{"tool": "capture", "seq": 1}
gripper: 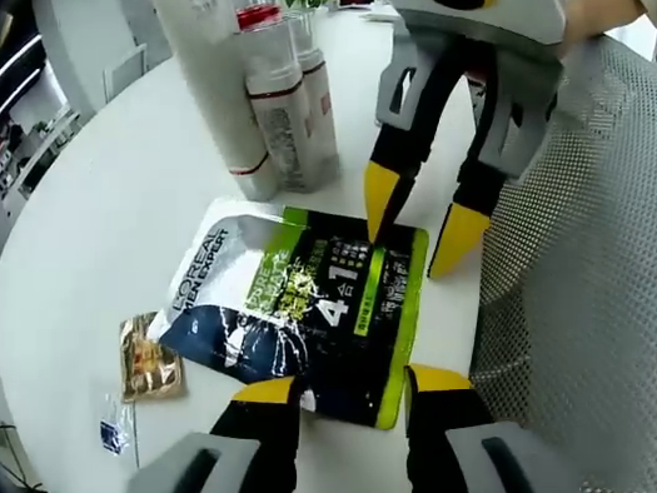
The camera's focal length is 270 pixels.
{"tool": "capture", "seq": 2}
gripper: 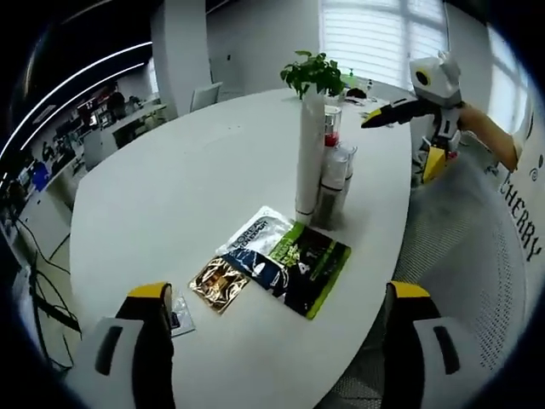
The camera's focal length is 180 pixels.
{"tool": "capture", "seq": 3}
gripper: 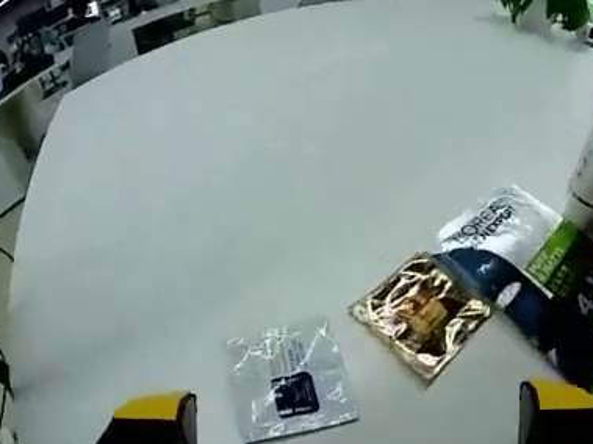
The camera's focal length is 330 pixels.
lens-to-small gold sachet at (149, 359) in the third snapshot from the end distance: 13.4 centimetres
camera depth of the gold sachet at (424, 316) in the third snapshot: 17.3 centimetres
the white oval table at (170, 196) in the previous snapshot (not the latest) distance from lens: 34.1 centimetres
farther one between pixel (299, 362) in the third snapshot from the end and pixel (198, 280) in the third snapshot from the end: pixel (198, 280) in the third snapshot from the end
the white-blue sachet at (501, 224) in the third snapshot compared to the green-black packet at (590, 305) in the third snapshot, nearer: the green-black packet
